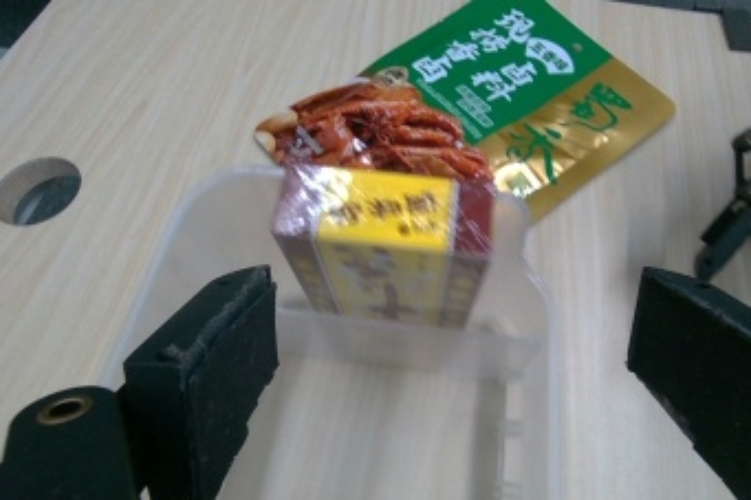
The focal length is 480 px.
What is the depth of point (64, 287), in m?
0.254
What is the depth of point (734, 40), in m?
0.346
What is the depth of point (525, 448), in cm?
21.3
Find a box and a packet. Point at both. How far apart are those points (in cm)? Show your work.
Box: at (382, 234), depth ~ 12.7 cm
Packet: at (501, 102), depth ~ 30.7 cm
Offset in the image plane ~ 11.6 cm
Depth offset = 30.7 - 12.7 = 18.0 cm
Total distance = sqrt(offset in the image plane**2 + depth offset**2) = sqrt(11.6**2 + 18.0**2) = 21.4 cm
